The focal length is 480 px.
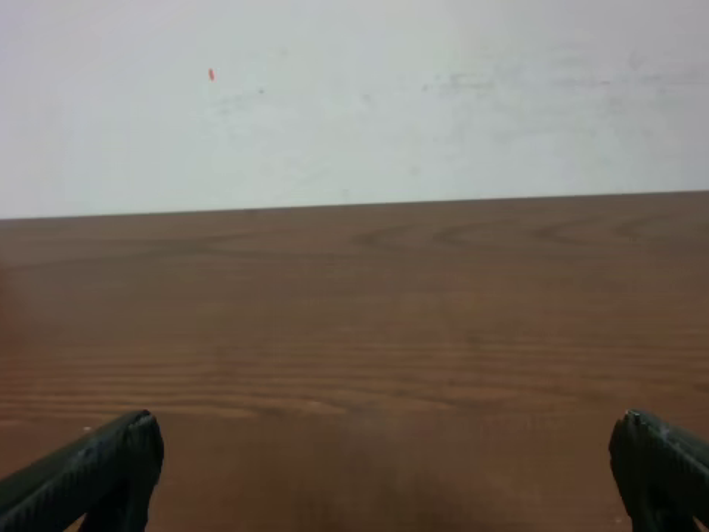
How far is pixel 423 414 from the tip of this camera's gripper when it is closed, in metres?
0.231

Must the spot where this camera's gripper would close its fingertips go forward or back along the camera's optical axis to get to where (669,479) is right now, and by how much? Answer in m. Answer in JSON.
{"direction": "back", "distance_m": 0.021}

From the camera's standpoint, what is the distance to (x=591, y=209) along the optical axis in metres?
0.565

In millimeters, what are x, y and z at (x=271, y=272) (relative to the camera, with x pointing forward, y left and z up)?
(489, 82, -7)

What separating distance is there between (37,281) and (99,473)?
515 millimetres

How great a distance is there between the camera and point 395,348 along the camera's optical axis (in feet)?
1.226

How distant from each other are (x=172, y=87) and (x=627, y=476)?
598 mm

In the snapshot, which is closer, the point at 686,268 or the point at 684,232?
the point at 686,268

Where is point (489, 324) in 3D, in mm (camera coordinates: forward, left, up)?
(390, -112, -48)

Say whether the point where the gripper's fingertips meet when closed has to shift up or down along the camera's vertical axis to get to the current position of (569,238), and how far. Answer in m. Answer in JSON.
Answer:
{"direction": "up", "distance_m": 0.064}

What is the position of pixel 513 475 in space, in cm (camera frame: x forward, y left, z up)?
(26.9, -9.2, -12.1)

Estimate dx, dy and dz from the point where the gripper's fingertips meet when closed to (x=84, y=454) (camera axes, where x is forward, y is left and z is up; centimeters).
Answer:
(-1.9, 4.7, 0.5)

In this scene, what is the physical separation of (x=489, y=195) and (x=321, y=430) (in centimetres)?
41.4

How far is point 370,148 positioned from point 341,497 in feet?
1.390

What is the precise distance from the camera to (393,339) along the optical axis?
1.261 ft

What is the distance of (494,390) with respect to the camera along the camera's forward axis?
326 millimetres

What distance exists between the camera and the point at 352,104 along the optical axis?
0.566 metres

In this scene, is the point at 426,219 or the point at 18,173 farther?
the point at 18,173

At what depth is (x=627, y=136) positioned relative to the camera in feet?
1.871

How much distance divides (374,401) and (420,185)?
35.2 centimetres

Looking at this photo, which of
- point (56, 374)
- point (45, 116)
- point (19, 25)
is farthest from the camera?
point (45, 116)

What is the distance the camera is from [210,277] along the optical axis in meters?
0.492

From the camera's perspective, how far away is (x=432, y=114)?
0.567 m

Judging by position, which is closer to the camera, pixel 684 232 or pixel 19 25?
pixel 684 232

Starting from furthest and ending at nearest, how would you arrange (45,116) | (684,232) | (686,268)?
(45,116) > (684,232) > (686,268)

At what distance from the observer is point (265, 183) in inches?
24.39

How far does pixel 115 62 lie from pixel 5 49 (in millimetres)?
118
